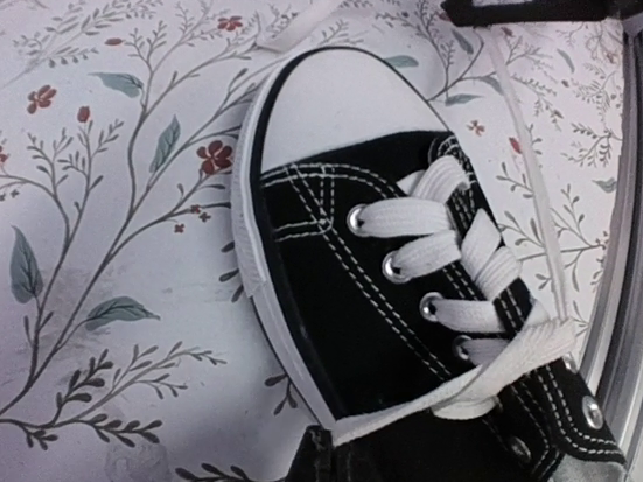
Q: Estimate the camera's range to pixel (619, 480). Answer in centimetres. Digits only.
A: 8.1
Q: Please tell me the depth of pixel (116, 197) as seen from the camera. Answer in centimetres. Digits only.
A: 13.9
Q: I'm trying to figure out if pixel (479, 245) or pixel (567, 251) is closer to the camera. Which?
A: pixel (479, 245)
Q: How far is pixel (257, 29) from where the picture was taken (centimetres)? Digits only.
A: 18.8
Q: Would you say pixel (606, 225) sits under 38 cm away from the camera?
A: Yep
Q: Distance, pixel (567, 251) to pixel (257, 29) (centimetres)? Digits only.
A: 19.7
